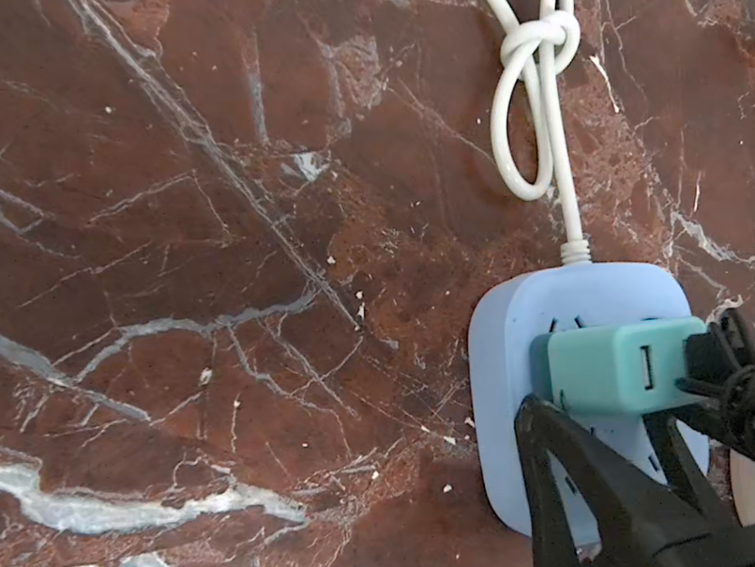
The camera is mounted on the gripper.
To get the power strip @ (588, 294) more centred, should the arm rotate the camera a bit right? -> yes
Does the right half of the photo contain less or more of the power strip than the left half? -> more
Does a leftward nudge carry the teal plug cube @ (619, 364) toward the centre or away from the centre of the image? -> toward the centre
